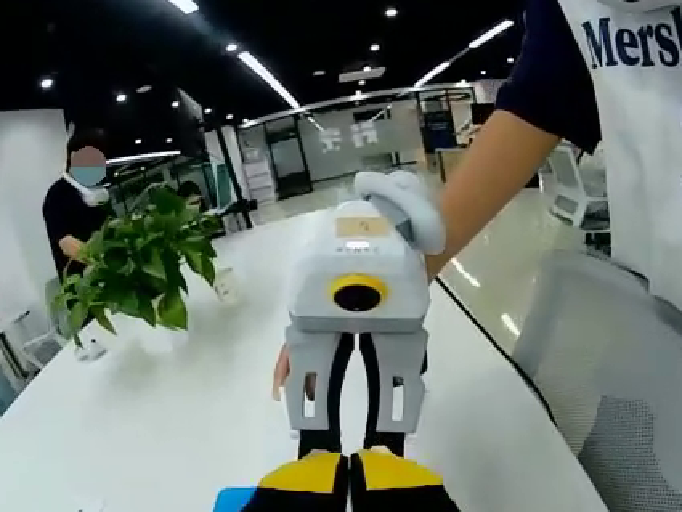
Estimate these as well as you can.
> camera to the surface at (254, 153) distance pls
Report lengths in m.
5.4 m
> Which of the surface at (435, 135) and the surface at (332, 373) is at the front, depth-wise?
the surface at (332, 373)
> how far away is the surface at (219, 48) from the camera in this shot
Report lengths in m.
3.2 m
> What is the direct line distance between the surface at (424, 92) and the surface at (219, 48)? Report lengths in m.
3.6 m
> how far away is the surface at (620, 231) from the surface at (276, 89)
Report lengths in m.
5.5 m
> Work out how much farther the surface at (276, 89) lies from the camera than the surface at (620, 231) does. Report lengths in m.
4.6 m
